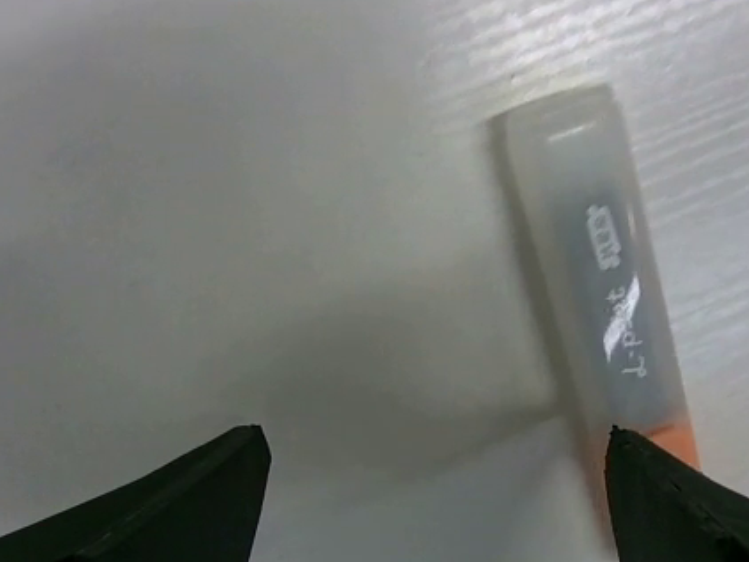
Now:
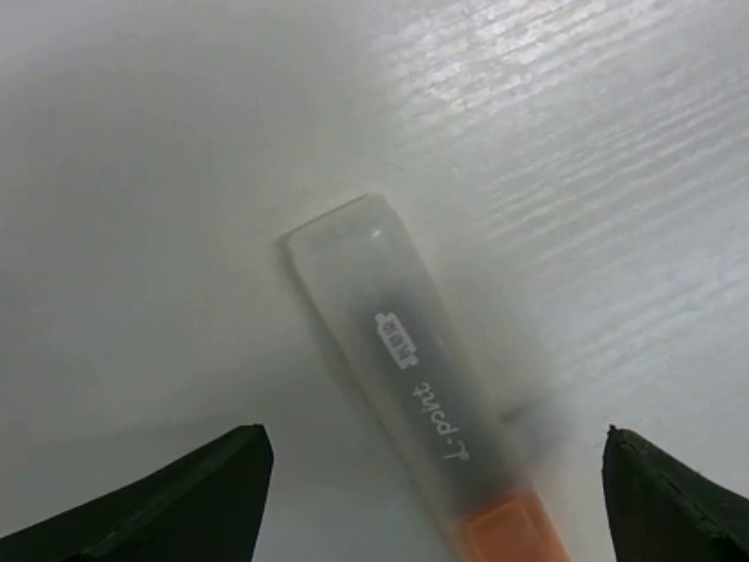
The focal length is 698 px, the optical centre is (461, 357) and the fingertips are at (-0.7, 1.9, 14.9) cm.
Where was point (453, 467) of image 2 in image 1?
[629, 382]
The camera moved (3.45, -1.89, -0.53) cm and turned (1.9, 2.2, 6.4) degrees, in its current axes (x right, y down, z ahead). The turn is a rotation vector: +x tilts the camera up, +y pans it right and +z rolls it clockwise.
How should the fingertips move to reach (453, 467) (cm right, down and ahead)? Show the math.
Same point in image 1: (629, 382)
Lens distortion: small
With the camera's turn undone = (629, 382) rotated by (-1.9, -2.2, -6.4) degrees = (604, 388)
Parallax in x = 604 - 453 = 151 px
Pixels from centre = 604 - 461 = 143 px
Depth = (focal length · move right - pixels from centre · move ahead) / parallax = (698 · 3.45 - 143 · (-0.53)) / 151 = (2408.1 - (-75.79)) / 151 = 2483.89 / 151 = 16.4 cm
Right of the camera = (x - centre x) · depth / focal length = (453 - 461) · 16.4 / 698 = -0.2 cm
Down from the camera = (y - centre y) · depth / focal length = (467 - 357) · 16.4 / 698 = 2.6 cm
Offset = (right, down, depth) - fingertips = (-0.2, 2.6, 16.4) - (-0.7, 1.9, 14.9) = (0.5, 0.7, 1.5) cm
Between the fingers? maybe
